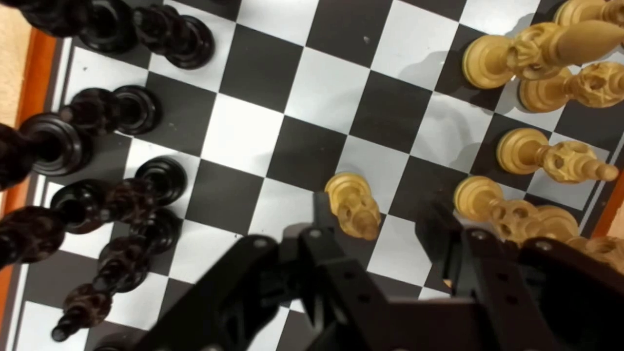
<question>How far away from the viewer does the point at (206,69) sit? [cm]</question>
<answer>20.0</answer>
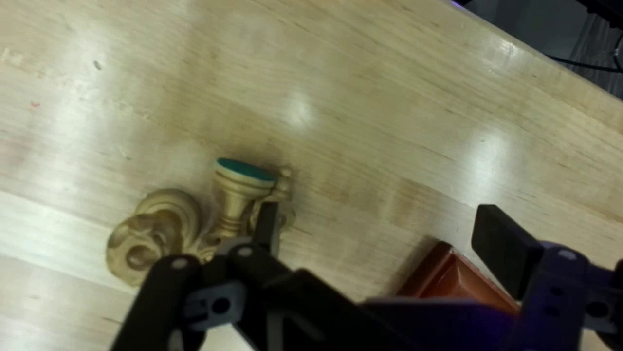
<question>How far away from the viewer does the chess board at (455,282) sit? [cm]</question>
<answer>18.5</answer>
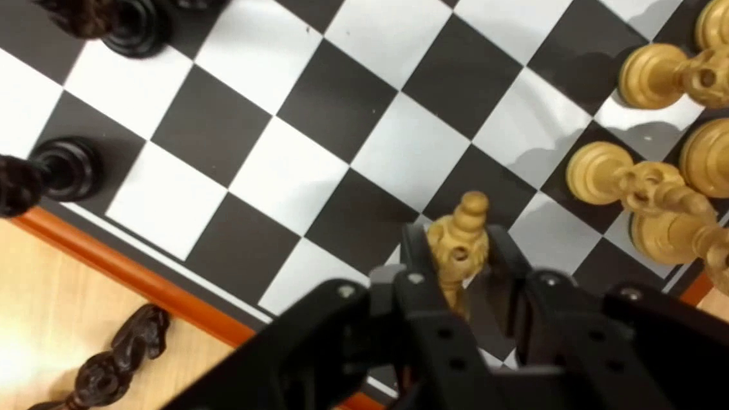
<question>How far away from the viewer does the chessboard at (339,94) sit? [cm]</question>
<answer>20.6</answer>
